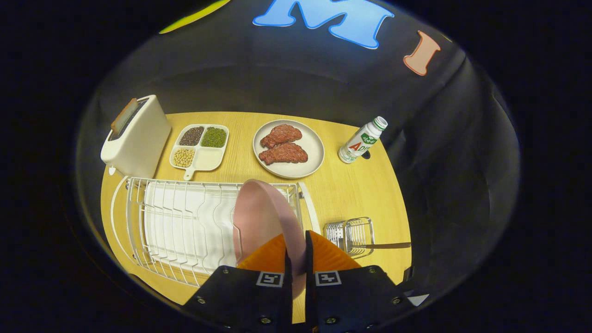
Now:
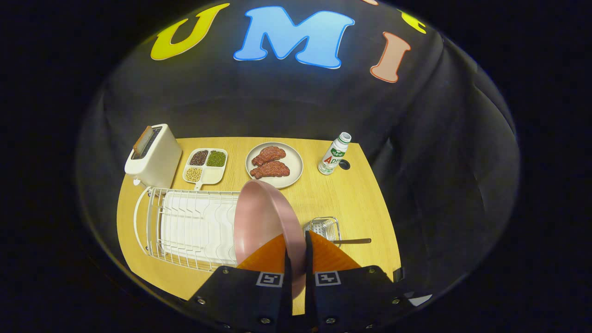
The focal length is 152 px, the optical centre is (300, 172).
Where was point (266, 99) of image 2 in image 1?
[285, 69]
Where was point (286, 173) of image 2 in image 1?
[304, 158]
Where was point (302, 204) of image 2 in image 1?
[322, 197]
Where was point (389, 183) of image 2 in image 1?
[398, 177]
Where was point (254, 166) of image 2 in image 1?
[264, 148]
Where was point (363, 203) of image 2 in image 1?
[384, 199]
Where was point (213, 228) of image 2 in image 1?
[210, 231]
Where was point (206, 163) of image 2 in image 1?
[201, 143]
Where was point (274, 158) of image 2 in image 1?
[288, 140]
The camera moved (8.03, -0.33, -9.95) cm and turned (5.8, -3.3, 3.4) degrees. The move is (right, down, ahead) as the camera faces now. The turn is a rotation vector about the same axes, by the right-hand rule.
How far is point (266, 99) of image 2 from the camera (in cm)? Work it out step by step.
In image 1: (285, 69)
Lens distortion: too large to triangulate
Estimated depth ≈ 47.0 cm
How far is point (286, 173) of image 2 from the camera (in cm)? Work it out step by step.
In image 1: (304, 158)
Lens distortion: small
Corrected for the turn = (304, 158) rotated by (-5.8, 3.3, -3.4) degrees = (312, 173)
Parallax in x = 312 - 286 = 26 px
Pixels from centre = 312 - 300 = 12 px
Depth = (focal length · move right - pixels from centre · move ahead) / parallax = (152 · 8.03 - 12 · (-9.95)) / 26 = (1220.56 - (-119.4)) / 26 = 1339.96 / 26 = 51.5 cm
